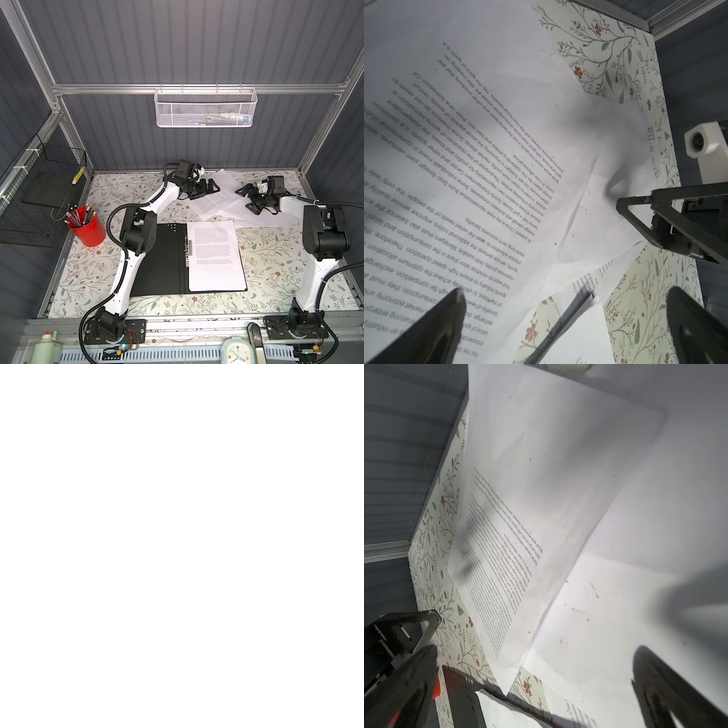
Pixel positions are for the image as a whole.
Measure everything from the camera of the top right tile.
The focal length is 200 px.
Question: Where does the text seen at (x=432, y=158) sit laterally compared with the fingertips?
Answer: Just about 0.091 m left.

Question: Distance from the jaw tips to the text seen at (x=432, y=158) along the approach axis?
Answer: Around 0.073 m to go.

